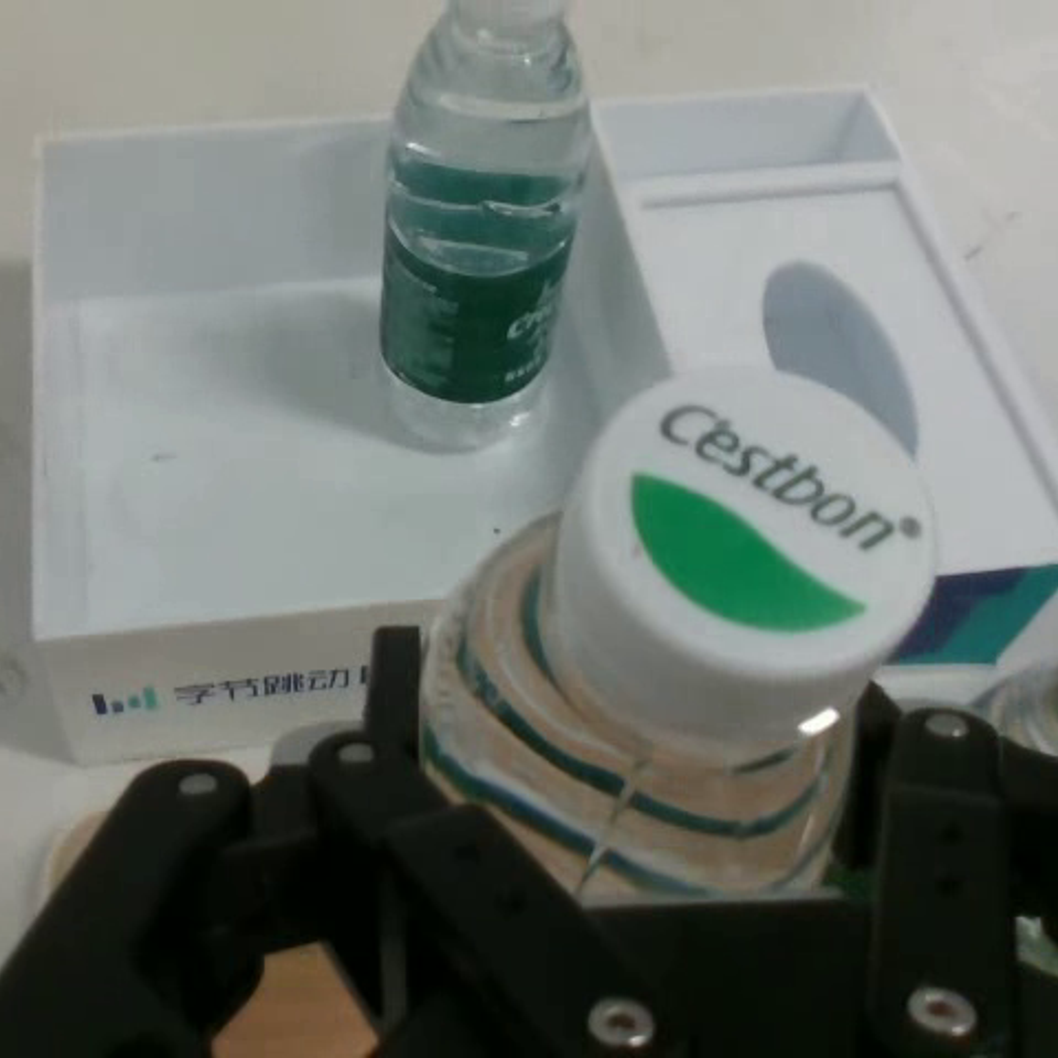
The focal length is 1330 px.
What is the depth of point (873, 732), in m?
0.16
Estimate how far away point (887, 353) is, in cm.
41.3
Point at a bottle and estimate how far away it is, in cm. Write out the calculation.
Location: (490, 142)
Opposite edges: (386, 219), (573, 227)
Apparent size = sqrt((573 - 386)^2 + (227 - 219)^2) = 187 px
Actual size: about 5.6 cm
Depth = focal length * actual size / apparent size = 1330 * 5.6 / 187 = 39.8 cm
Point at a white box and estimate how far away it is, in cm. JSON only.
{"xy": [234, 512], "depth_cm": 45.8}
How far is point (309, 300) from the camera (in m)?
0.52
